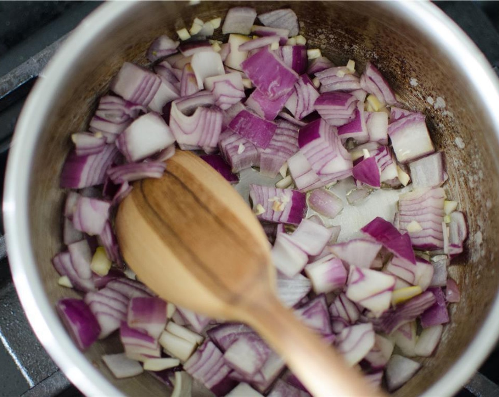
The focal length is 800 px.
1. What's the depth of the purple onion piece seen at 269,74 in this frame, in mm? Leave out the unit.
296
2. How far away from the viewer does the spot at 83,35 sit, in mm? Leave out the unit.
262
3. How much distance lies between the purple onion piece seen at 269,74 and the white onion piece seen at 145,137, point to point, in mm? Leave out the unit.
51
4. Could you work out the distance between the spot at 355,83 and the chopped red onion seen at 423,217, in mm? Leave out the unit.
57
5. How far away from the viewer does the white onion piece seen at 145,137 sit, in mm? Leave out the unit.
288
